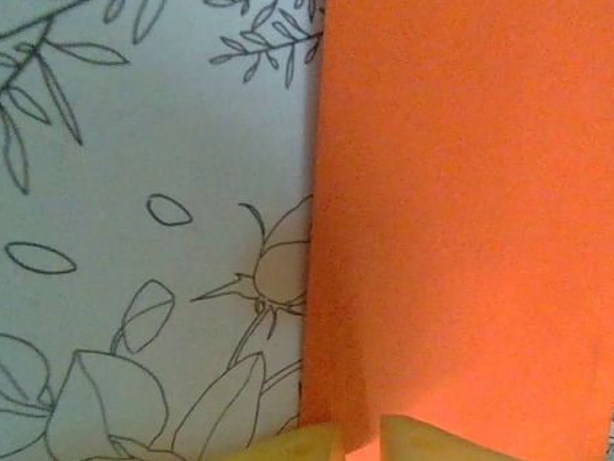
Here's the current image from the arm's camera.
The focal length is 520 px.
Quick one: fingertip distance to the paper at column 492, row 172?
55 millimetres in a straight line.
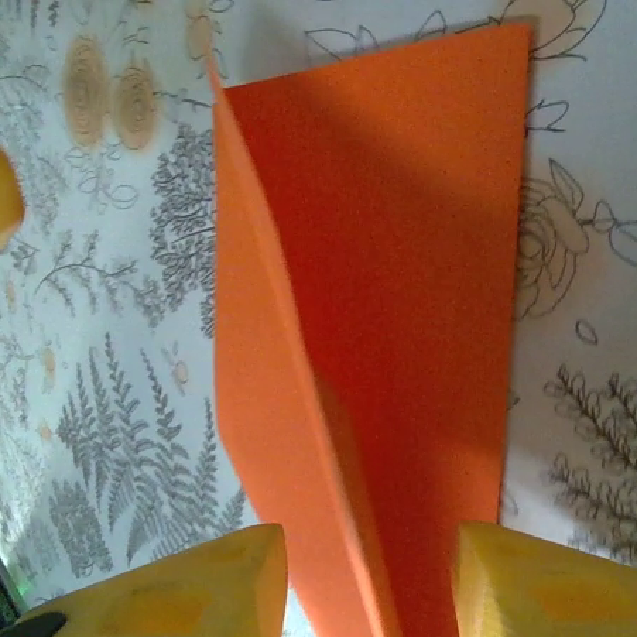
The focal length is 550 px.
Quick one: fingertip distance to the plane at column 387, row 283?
53 millimetres in a straight line.
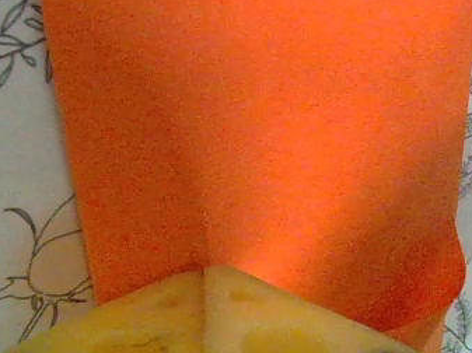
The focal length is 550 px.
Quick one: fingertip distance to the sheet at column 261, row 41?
45 millimetres in a straight line.
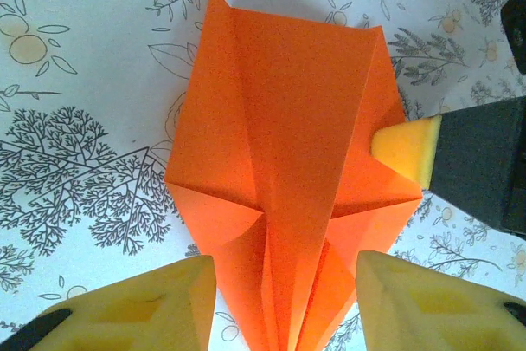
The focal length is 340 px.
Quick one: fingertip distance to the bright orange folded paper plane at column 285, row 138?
68 millimetres in a straight line.
